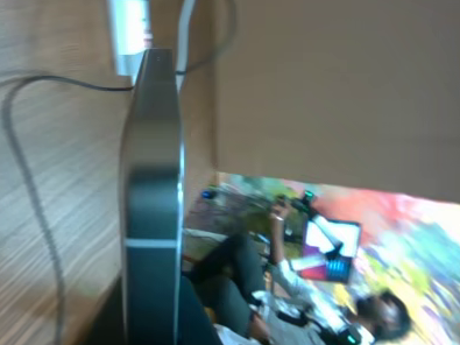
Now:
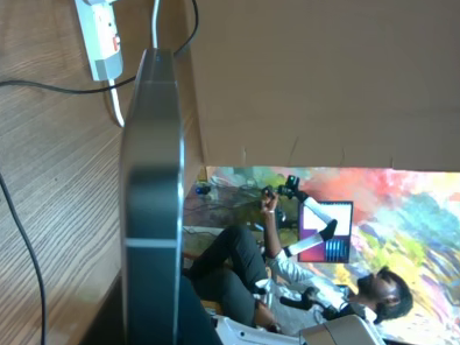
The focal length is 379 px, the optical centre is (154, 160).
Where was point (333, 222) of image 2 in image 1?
[340, 243]
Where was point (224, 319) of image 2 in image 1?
[222, 329]
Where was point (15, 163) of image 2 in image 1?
[34, 150]
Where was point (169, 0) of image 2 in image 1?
[201, 1]
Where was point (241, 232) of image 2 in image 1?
[244, 241]
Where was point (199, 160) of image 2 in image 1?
[212, 165]
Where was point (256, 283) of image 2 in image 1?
[254, 294]
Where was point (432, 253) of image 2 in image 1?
[436, 285]
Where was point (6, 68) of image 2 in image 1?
[35, 53]
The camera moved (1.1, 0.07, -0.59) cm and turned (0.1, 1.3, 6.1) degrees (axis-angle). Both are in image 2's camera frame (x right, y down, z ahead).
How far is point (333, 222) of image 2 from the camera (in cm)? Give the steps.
Same point in image 1: (340, 243)
Lens distortion: small
Without the rotation = (340, 243) rotated by (-0.1, -1.3, -6.1) degrees = (337, 223)
Disparity in x = 337 - 333 = 4 px, too small to triangulate
Estimated depth ≈ 243.9 cm
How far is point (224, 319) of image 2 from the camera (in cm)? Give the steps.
Same point in image 1: (222, 329)
Lens distortion: small
Without the rotation = (222, 329) rotated by (-0.1, -1.3, -6.1) degrees = (231, 321)
Disparity in x = 231 - 224 = 7 px, too small to triangulate
Estimated depth ≈ 52.8 cm
